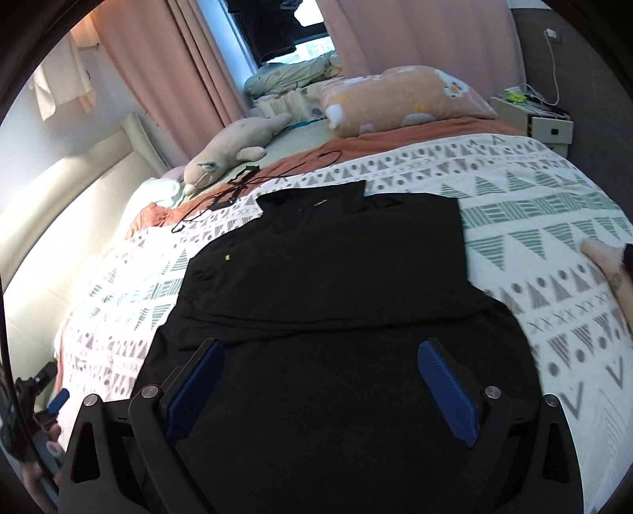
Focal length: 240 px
(1) Tell me which of pixel (261, 68) and pixel (248, 405) sits nearer to the lens.
Solution: pixel (248, 405)
(2) From the camera, how far is pixel (369, 216)? Give it in cm. Just the number.
Solution: 41.1
(3) Looking at this photo, what's the depth of pixel (228, 264)? Give it in cm. Just the number.
Solution: 45.7
